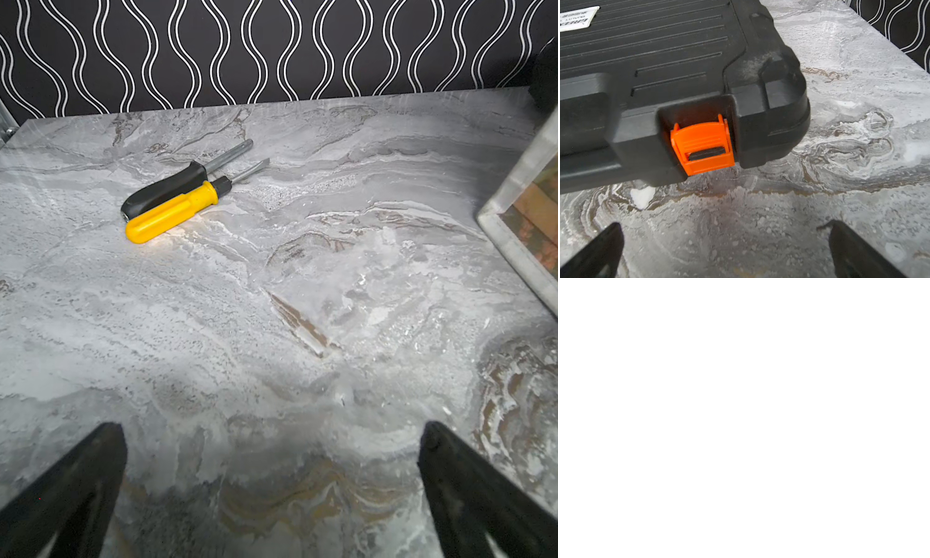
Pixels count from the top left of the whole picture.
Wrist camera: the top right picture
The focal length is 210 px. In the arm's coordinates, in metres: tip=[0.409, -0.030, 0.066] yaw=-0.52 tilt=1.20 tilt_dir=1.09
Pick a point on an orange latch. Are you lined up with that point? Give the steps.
Orange latch: at (702, 147)
Going straight down, the gripper lands at: (738, 260)
Error right in the image: about -0.020 m
Error up in the image: about 0.051 m
Image right, in the arm's axes = (cos(yaw), sin(yaw)) = (cos(-0.52), sin(-0.52)) = (0.868, -0.497)
Image up, in the arm's axes = (-sin(yaw), cos(yaw)) = (0.497, 0.868)
Move = error right * image right + error up * image up = -0.020 * (0.868, -0.497) + 0.051 * (0.497, 0.868) = (0.008, 0.054) m
Goal = tip + move = (0.409, -0.030) + (0.008, 0.054) = (0.417, 0.024) m
Distance to move = sqrt(0.008^2 + 0.054^2) = 0.055 m
Lined up (within 0.02 m)? 0.055 >= 0.02, so no
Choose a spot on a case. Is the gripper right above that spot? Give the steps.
Case: at (601, 62)
Going straight down, the gripper lands at: (738, 260)
Error right in the image: about -0.096 m
Error up in the image: about 0.105 m
Image right, in the arm's axes = (cos(yaw), sin(yaw)) = (cos(-0.52), sin(-0.52)) = (0.868, -0.497)
Image up, in the arm's axes = (-sin(yaw), cos(yaw)) = (0.497, 0.868)
Move = error right * image right + error up * image up = -0.096 * (0.868, -0.497) + 0.105 * (0.497, 0.868) = (-0.031, 0.139) m
Goal = tip + move = (0.409, -0.030) + (-0.031, 0.139) = (0.378, 0.109) m
Distance to move = sqrt((-0.031)^2 + 0.139^2) = 0.142 m
Lined up (within 0.02 m)? 0.142 >= 0.02, so no
